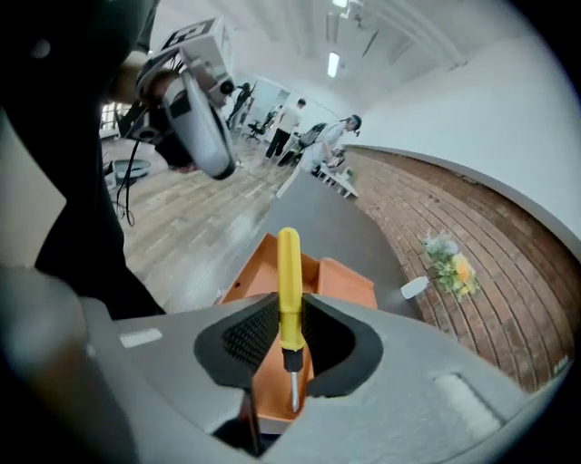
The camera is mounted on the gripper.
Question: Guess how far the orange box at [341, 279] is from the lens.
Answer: approx. 9.3 inches

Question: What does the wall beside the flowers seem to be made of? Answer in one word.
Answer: Brick

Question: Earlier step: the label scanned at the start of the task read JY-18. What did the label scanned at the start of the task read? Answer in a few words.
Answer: JY-18

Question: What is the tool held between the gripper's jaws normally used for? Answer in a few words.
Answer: Turning screws

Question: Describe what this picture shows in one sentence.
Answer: A gripper holds a yellow-handled screwdriver above an open orange box on a grey table, with people in the background of a large room.

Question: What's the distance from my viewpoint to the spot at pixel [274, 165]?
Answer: approx. 129.4 inches

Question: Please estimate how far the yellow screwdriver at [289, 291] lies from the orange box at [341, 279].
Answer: approx. 6.4 inches

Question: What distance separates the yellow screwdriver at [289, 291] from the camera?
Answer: approx. 4.3 inches

